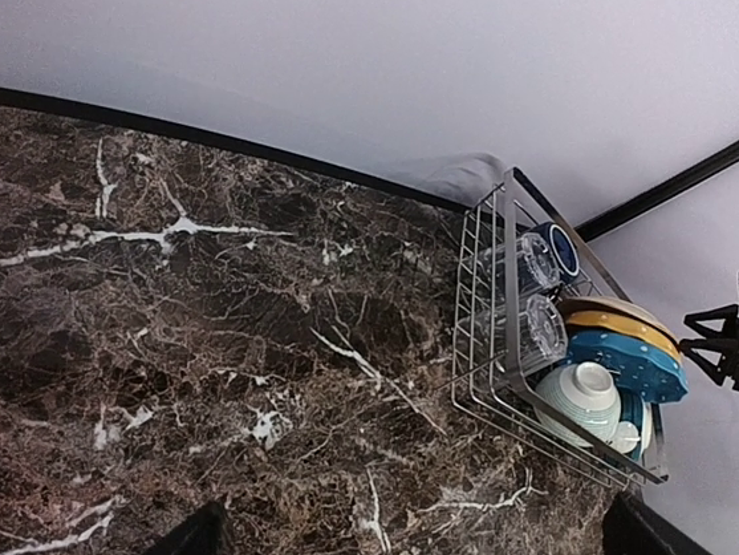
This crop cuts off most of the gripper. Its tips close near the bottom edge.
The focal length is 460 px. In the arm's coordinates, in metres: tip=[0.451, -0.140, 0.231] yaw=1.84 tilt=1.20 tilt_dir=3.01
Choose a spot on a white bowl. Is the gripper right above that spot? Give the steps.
White bowl: at (581, 391)
Going straight down, the gripper lands at: (164, 529)
Offset right in the image ≈ 0.372 m
Offset up in the image ≈ 0.167 m
Image right, in the arm's axes = (cos(yaw), sin(yaw)) = (cos(1.84), sin(1.84)) = (-0.266, 0.964)
Image up, in the arm's axes = (-sin(yaw), cos(yaw)) = (-0.964, -0.266)
Move = offset right * image right + offset up * image up = 0.372 * (-0.266, 0.964) + 0.167 * (-0.964, -0.266) = (-0.260, 0.314) m
Goal = tip + move = (0.451, -0.140) + (-0.260, 0.314) = (0.191, 0.174) m
Length of the move = sqrt((-0.260)^2 + 0.314^2) = 0.408 m
Lined up (within 0.02 m)? 0.408 >= 0.02, so no
